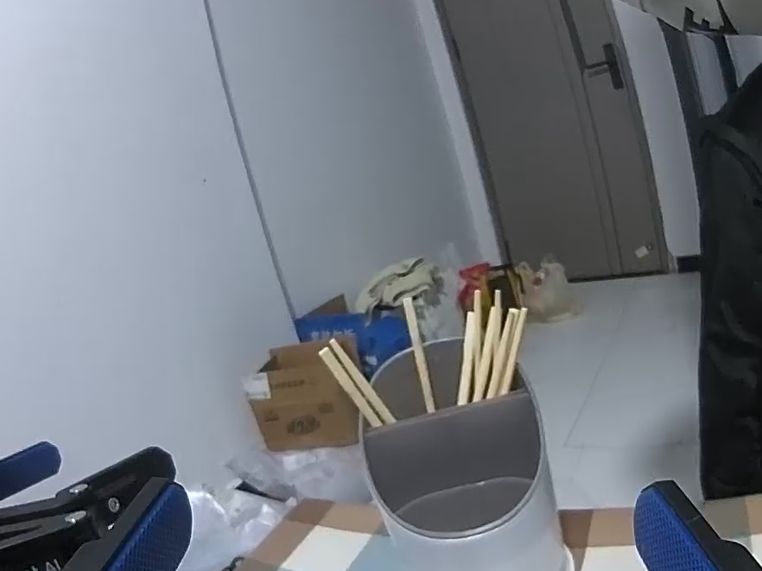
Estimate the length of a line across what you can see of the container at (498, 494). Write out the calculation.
Real size ~ 9.8 cm
Edge pixels: (381, 512), (549, 472)
Size in the image = sqrt((549 - 381)**2 + (512 - 472)**2) = 173 px
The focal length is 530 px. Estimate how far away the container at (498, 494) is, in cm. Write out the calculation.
Distance = focal length * real size / size in the image = 530 * 9.8 / 173 = 30.0 cm
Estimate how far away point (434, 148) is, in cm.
238.6
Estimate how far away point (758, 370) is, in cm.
37.6
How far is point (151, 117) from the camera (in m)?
1.138
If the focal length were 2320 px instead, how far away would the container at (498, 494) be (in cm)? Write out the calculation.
Distance = focal length * real size / size in the image = 2320 * 9.8 / 173 = 131.4 cm
